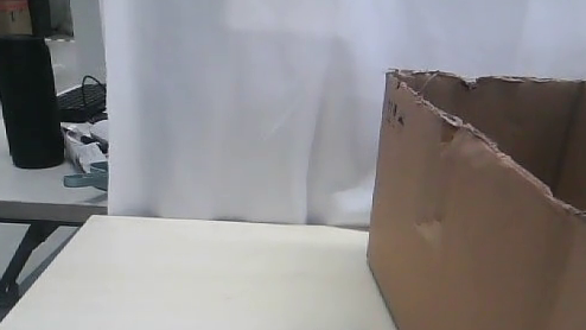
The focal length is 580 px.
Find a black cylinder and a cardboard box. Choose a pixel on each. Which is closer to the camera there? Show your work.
Black cylinder: at (20, 56), depth ~ 78.1 cm
Cardboard box: at (559, 319), depth ~ 29.0 cm
Comparison: 29.0 < 78.1
Closer: cardboard box
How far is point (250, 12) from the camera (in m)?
0.591
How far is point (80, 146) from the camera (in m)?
0.905
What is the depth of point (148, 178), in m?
0.677
